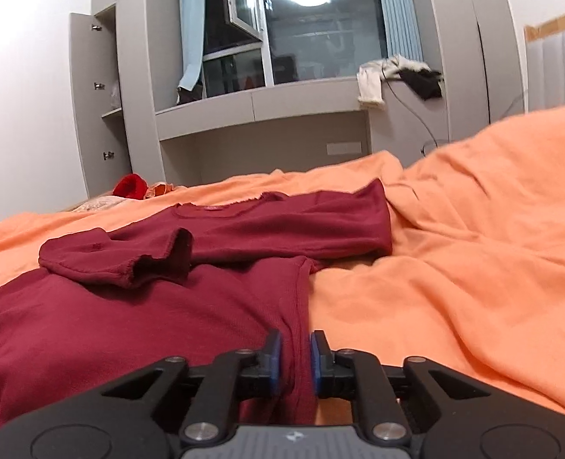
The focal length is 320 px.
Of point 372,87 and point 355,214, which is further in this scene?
point 372,87

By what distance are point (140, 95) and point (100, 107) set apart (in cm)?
44.0

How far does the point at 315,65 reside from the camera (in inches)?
98.01

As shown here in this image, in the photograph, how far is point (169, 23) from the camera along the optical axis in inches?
80.93

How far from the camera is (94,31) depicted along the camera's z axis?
189.1 centimetres

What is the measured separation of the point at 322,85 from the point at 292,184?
4.262 ft

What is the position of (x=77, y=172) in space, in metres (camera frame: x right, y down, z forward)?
(-1.478, -0.447, 1.949)

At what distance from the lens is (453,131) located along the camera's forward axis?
1.634 m

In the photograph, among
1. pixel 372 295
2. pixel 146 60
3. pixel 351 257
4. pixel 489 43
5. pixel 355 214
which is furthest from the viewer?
pixel 146 60

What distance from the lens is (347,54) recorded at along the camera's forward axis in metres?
2.423

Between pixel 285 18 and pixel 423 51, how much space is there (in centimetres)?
125.2

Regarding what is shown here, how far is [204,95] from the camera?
7.725 feet

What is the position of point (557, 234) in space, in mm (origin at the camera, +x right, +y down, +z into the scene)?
(286, -4, 243)

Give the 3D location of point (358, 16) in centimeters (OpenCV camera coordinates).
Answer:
(63.1, -189.6, 230.3)

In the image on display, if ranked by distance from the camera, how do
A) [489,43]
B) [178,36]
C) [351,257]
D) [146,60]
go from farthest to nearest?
[178,36], [146,60], [489,43], [351,257]

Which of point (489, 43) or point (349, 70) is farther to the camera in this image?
point (349, 70)

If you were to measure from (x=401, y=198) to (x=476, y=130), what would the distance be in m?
1.668

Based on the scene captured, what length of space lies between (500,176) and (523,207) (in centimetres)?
7.0

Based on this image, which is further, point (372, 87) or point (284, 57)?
point (284, 57)

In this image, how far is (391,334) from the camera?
183mm

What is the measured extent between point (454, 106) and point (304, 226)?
5.784 feet

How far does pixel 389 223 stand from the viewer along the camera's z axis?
0.336m

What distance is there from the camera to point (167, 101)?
2125 millimetres
